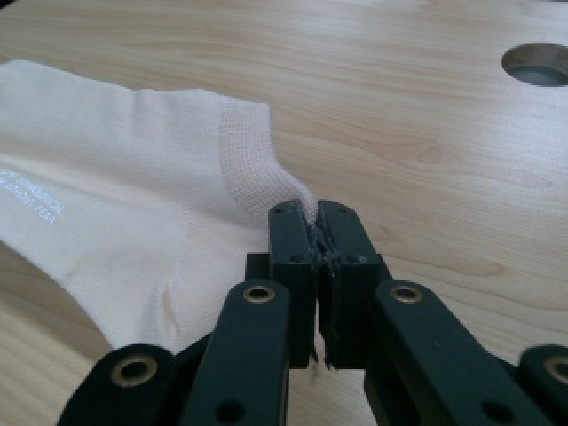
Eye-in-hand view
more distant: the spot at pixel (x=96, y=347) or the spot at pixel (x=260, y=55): the spot at pixel (x=260, y=55)
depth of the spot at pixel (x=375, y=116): 24 centimeters
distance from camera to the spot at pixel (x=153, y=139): 12 centimeters
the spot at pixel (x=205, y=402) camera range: 5 centimeters
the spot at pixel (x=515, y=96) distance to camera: 23 centimeters
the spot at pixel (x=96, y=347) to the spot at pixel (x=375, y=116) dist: 20 centimeters
